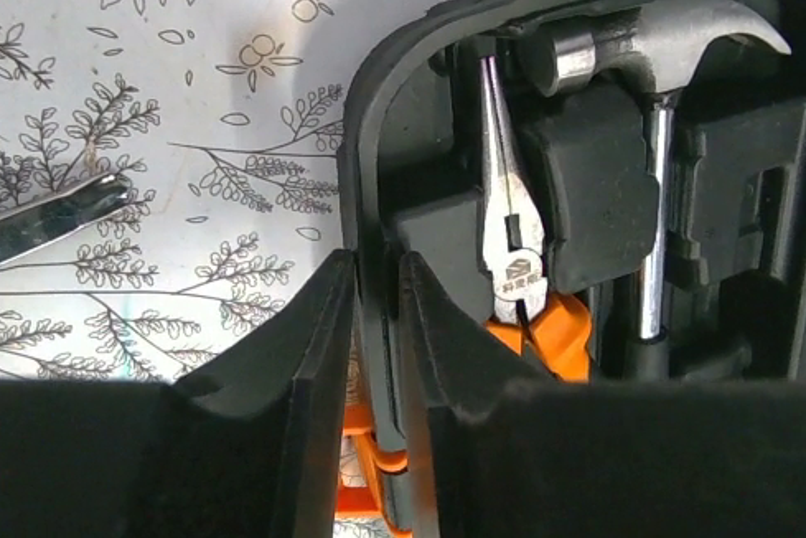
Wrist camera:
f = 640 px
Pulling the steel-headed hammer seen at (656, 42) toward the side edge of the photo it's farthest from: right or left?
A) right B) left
B)
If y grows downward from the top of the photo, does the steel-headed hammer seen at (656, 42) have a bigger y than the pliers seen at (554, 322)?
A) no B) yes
A)
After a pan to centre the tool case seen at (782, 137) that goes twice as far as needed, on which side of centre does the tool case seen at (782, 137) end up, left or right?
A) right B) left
B)
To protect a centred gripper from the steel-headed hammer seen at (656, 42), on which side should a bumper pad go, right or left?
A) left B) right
B)
